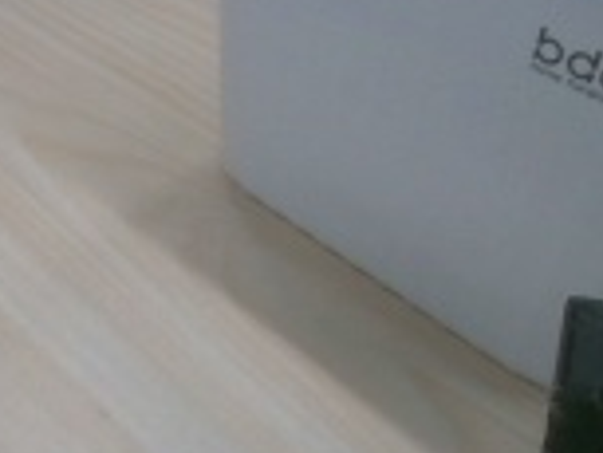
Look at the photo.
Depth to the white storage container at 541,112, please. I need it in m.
0.189 m.
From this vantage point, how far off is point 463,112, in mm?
203 mm.
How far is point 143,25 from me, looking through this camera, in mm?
355 mm.
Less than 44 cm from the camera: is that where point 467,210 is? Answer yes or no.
Yes.
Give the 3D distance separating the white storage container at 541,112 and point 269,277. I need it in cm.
10.1 cm.
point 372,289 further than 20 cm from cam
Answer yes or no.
Yes.
